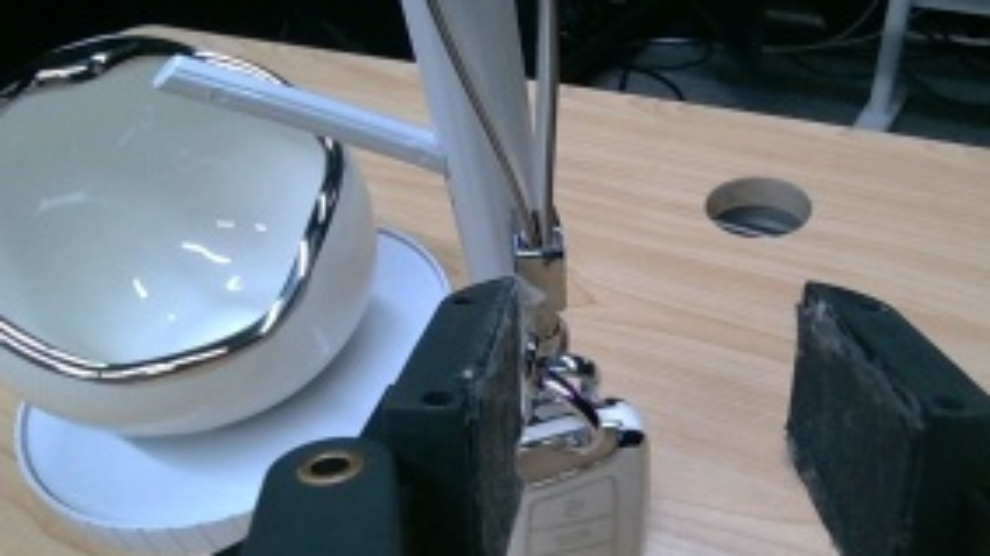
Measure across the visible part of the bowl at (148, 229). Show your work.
Actual span: about 13.0 cm
Edges: (0, 91), (295, 385)
Span in pixels = sqrt((295 - 0)^2 + (385 - 91)^2) = 416 px
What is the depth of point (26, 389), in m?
0.225
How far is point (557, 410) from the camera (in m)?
0.169
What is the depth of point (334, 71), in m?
0.518
